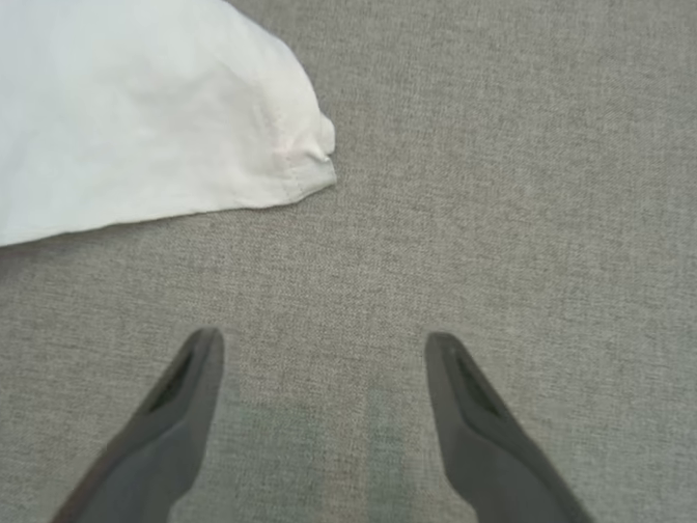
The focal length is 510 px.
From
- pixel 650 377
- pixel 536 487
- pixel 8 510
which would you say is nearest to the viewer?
pixel 536 487

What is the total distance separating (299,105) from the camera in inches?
6.32

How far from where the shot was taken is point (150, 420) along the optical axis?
7.7 cm

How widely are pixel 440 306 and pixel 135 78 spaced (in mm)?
120

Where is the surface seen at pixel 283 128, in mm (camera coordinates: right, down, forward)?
(-21, -42, 161)

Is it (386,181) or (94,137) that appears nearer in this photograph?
(94,137)

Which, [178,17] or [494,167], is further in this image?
[494,167]

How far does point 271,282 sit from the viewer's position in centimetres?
16.8

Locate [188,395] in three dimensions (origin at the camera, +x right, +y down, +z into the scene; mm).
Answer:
(-27, 23, 82)

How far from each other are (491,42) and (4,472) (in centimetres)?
23.0

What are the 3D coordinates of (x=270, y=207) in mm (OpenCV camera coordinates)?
(-27, -19, 175)

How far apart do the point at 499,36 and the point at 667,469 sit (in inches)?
6.60

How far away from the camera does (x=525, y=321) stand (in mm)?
176

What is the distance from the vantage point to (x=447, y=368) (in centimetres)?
9.3

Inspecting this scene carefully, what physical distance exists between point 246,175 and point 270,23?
0.07m

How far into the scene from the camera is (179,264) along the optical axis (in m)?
0.17

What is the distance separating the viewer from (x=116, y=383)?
0.15 metres

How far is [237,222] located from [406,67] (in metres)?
0.09

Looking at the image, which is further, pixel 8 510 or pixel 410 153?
pixel 410 153

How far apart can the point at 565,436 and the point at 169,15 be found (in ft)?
0.59

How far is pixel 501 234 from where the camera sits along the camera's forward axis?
183 mm

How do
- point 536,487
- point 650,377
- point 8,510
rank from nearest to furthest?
point 536,487 → point 8,510 → point 650,377

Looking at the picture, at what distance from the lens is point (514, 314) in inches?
6.92
